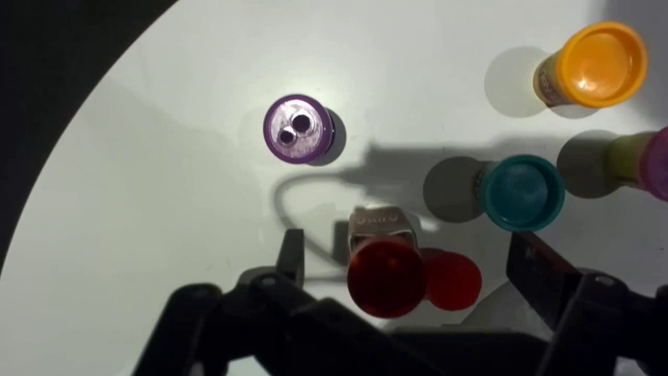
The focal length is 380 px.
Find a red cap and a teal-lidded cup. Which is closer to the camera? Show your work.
Red cap: pixel (386, 268), depth ≈ 20.3 cm
Teal-lidded cup: pixel (518, 186), depth ≈ 25.2 cm
Compare the depths: 20.3 < 25.2
Closer: red cap
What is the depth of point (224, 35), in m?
0.30
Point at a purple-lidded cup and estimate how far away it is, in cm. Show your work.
Position in the image: (298, 127)
Edges: (263, 129), (333, 129)
Span in pixels = 333 − 263 = 70 px
Real span ≈ 4.6 cm
Depth = focal length × real span / span in pixels = 380 × 4.6 / 70 = 25.0 cm
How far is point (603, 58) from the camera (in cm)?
23.7
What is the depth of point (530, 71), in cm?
28.8
